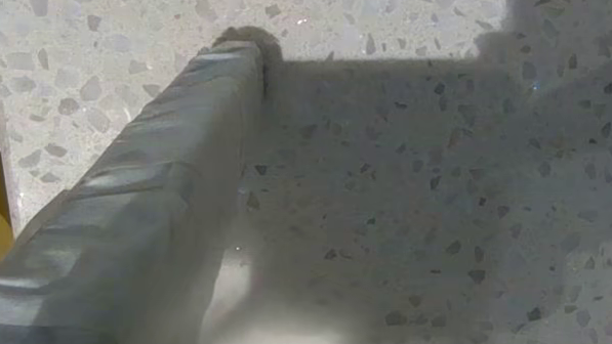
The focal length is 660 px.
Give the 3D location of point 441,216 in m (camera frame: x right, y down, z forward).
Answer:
(0.029, 0.009, 0.138)

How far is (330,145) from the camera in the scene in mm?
139

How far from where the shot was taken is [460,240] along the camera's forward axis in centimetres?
13.9

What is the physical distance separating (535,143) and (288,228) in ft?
0.18

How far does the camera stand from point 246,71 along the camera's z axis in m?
0.13

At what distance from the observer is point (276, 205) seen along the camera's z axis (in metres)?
0.14

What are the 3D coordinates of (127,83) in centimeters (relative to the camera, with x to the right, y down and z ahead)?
(-3.4, -1.8, 14.0)

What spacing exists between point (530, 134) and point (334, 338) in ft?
0.20

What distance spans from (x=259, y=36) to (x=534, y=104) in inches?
2.28

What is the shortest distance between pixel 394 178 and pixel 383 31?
0.100ft

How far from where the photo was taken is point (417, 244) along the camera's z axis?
14.0 cm

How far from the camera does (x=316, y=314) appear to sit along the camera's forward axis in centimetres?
14.6

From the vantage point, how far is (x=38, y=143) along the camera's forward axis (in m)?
0.14

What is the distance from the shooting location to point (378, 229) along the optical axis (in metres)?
0.14

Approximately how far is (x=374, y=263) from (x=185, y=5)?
65 millimetres

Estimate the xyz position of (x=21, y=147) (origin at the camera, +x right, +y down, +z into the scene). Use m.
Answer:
(-0.054, -0.005, 0.143)

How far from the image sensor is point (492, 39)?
13.1 cm
